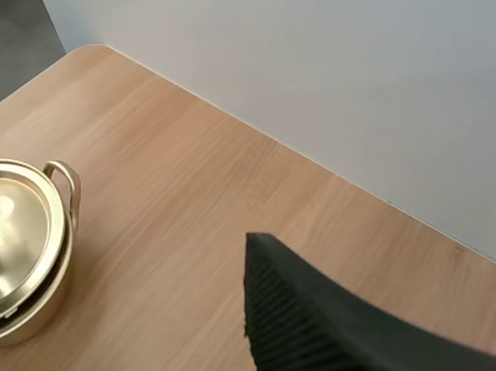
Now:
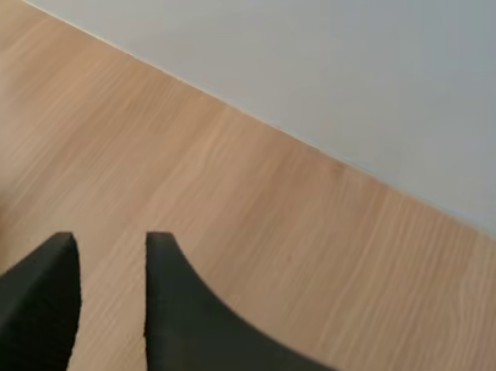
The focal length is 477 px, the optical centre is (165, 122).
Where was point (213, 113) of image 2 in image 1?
[319, 181]
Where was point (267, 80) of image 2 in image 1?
[381, 153]
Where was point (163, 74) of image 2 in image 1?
[267, 138]
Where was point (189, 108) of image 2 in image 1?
[293, 175]
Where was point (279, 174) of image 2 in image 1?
[391, 252]
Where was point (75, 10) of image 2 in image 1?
[182, 71]
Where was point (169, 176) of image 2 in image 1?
hidden
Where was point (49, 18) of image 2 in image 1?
[155, 77]
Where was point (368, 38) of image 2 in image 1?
out of view
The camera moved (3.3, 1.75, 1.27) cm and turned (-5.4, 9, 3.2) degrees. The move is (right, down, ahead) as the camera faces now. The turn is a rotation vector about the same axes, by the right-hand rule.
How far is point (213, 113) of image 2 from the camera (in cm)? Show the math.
Same point in image 1: (319, 181)
Lens distortion: small
Corrected for the turn = (319, 181) rotated by (5.4, -9, -3.2) degrees = (241, 128)
Disparity in x = 241 - 213 = 28 px
Pixels from centre = 241 - 165 = 76 px
Depth = (focal length × move right - pixels from centre × move ahead) / disparity = (477 × 3.3 - 76 × 1.27) / 28 = (1574.1 - 96.52) / 28 = 1477.58 / 28 = 52.8 cm
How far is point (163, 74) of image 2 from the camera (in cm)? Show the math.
Same point in image 1: (267, 138)
Lens distortion: small
Corrected for the turn = (267, 138) rotated by (5.4, -9, -3.2) degrees = (190, 90)
Disparity in x = 190 - 163 = 27 px
Pixels from centre = 190 - 165 = 25 px
Depth = (focal length × move right - pixels from centre × move ahead) / disparity = (477 × 3.3 - 25 × 1.27) / 27 = (1574.1 - 31.75) / 27 = 1542.35 / 27 = 57.1 cm
